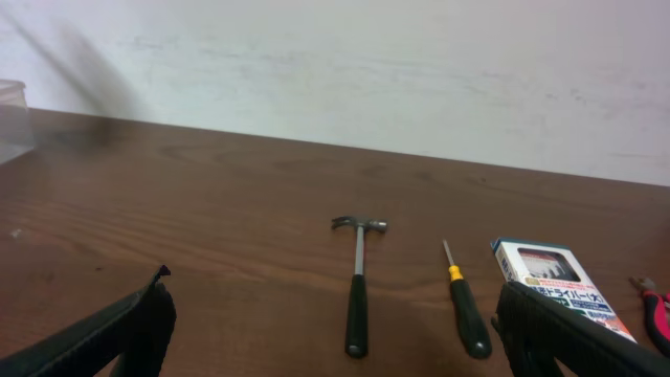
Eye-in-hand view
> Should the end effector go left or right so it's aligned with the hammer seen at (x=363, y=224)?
Right
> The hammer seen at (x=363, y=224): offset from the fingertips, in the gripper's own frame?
0.036 meters right; 0.140 meters down; 0.282 meters forward
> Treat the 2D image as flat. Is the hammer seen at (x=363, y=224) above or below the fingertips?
Above
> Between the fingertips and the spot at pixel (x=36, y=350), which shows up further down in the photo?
The spot at pixel (x=36, y=350)
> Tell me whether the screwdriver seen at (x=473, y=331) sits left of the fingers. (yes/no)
No
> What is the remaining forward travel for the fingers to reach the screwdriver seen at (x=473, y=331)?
0.135 meters
